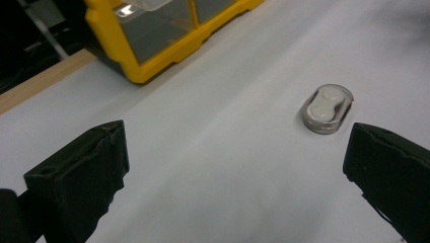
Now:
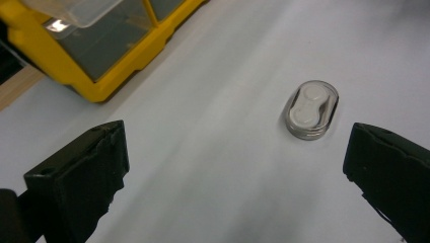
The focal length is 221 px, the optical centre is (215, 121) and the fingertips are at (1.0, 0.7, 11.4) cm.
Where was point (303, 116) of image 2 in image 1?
[319, 111]
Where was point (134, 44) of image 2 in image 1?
[174, 40]
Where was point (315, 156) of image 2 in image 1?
[327, 148]
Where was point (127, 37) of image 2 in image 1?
[169, 35]
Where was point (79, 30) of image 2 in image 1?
[138, 19]
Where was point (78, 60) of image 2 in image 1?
[131, 44]
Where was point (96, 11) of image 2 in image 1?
[160, 0]
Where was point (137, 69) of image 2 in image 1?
[174, 61]
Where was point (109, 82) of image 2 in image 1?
[150, 68]
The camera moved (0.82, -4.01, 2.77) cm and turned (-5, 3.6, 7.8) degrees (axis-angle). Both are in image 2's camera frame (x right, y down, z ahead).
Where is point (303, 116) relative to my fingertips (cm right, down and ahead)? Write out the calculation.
Match in image 1: (319, 111)
Lens distortion: small
With the camera's turn undone = (319, 111) rotated by (5, -3.6, -7.8) degrees = (300, 79)
Shift in y = 79 - 116 = -37 px
Pixels from centre = 79 - 121 = -42 px
Depth = (focal length × move down - pixels from centre × move ahead) / shift = (221 × (-4.01) - (-42) × 2.77) / (-37) = (-886.21 - (-116.34)) / (-37) = -769.87 / (-37) = 20.8 cm
Right of the camera = (x - centre x) × depth / focal length = (303 - 215) × 20.8 / 221 = 8.3 cm
Down from the camera = (y - centre y) × depth / focal length = (116 - 121) × 20.8 / 221 = -0.5 cm
Offset = (right, down, depth) - fingertips = (8.3, -0.5, 20.8) - (1.0, 0.7, 11.4) = (7.3, -1.2, 9.4) cm
Would the fingertips close on that exact spot? no
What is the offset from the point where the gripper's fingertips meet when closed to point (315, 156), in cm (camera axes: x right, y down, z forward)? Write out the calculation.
Match in image 1: (327, 148)
Lens distortion: small
With the camera's turn undone = (327, 148) rotated by (5, -3.6, -7.8) degrees = (311, 114)
Shift in y = 114 - 156 = -42 px
Pixels from centre = 114 - 121 = -7 px
Depth = (focal length × move down - pixels from centre × move ahead) / shift = (221 × (-4.01) - (-7) × 2.77) / (-42) = (-886.21 - (-19.39)) / (-42) = -866.82 / (-42) = 20.6 cm
Right of the camera ≈ 9.5 cm
Down from the camera ≈ 3.3 cm
Offset = (right, down, depth) - fingertips = (9.5, 3.3, 20.6) - (1.0, 0.7, 11.4) = (8.5, 2.6, 9.2) cm
Would the fingertips close on that exact spot? no
